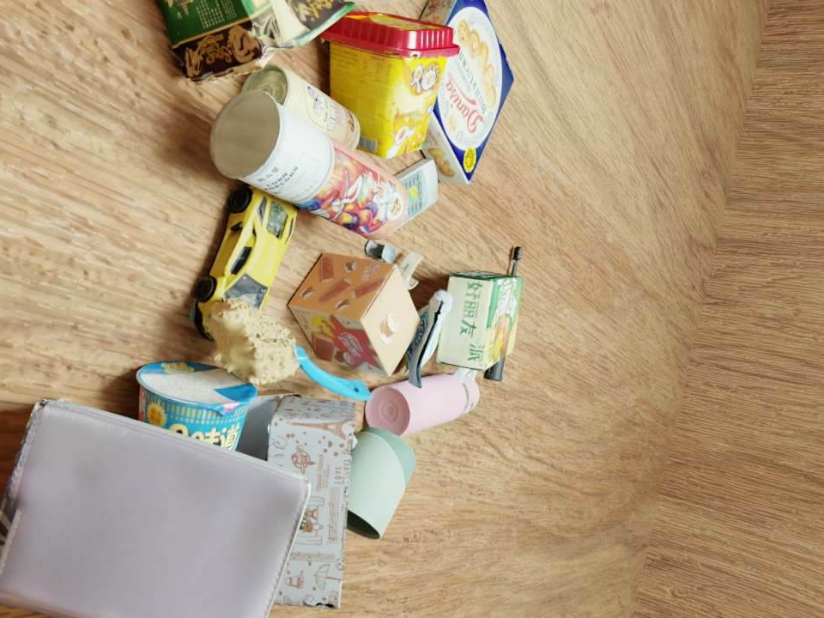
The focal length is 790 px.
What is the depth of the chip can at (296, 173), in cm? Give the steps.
Edge pixels: (217, 115), (394, 231)
True span parallel to the image plane ≈ 18.7 cm
Span in pixels = √((394 - 217)² + (231 - 115)²) = 212 px
Distance from the camera = focal length × true span / span in pixels = 790 × 18.7 / 212 = 69.7 cm
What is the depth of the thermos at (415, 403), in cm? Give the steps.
Edge pixels: (364, 417), (479, 390)
True span parallel to the image plane ≈ 15.1 cm
Span in pixels = √((479 - 364)² + (417 - 390)²) = 118 px
Distance from the camera = focal length × true span / span in pixels = 790 × 15.1 / 118 = 101.1 cm
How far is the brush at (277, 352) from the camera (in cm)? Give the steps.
Edge pixels: (216, 302), (364, 400)
True span parallel to the image plane ≈ 16.6 cm
Span in pixels = √((364 - 216)² + (400 - 302)²) = 178 px
Distance from the camera = focal length × true span / span in pixels = 790 × 16.6 / 178 = 73.7 cm
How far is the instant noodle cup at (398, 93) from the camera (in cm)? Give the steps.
Edge pixels: (387, 13), (387, 158)
True span parallel to the image plane ≈ 14.5 cm
Span in pixels = 158 - 13 = 145 px
Distance from the camera = focal length × true span / span in pixels = 790 × 14.5 / 145 = 79.0 cm
